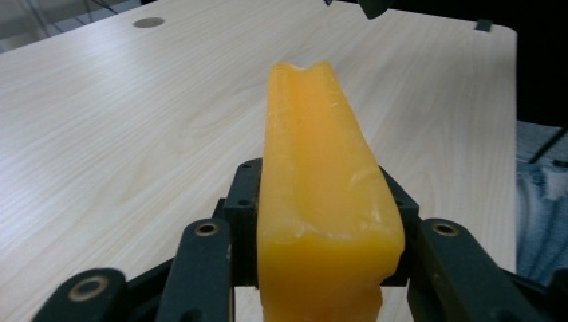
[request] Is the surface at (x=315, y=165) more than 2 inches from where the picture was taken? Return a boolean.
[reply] True
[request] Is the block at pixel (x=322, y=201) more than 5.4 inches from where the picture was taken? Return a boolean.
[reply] False
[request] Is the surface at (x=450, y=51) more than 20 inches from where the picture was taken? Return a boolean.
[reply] False
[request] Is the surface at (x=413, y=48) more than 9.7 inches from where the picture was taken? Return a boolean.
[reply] True
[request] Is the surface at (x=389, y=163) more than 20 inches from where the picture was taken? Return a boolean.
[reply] False
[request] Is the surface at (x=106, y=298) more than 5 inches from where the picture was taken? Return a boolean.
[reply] False
